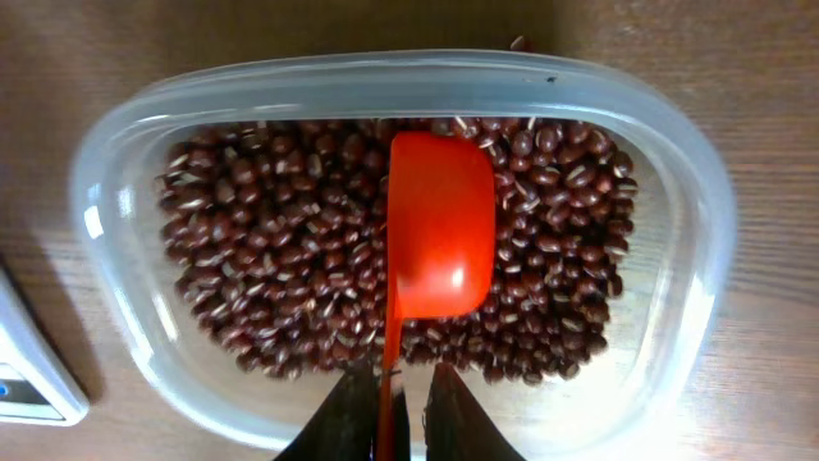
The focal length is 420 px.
If a robot asked for the rightmost of the red-brown beans seen at x=268, y=256 and the orange-red scoop seen at x=439, y=224 picked the red-brown beans seen at x=268, y=256, did it make a mistake?
Answer: yes
From the camera's view, is it untrue that the red-brown beans seen at x=268, y=256 is not to the left of the orange-red scoop seen at x=439, y=224?
Answer: yes
To tow the scale seen at x=31, y=383 further from the centre of the photo, which side of it should the rope be tied to, left or right?
Answer: left
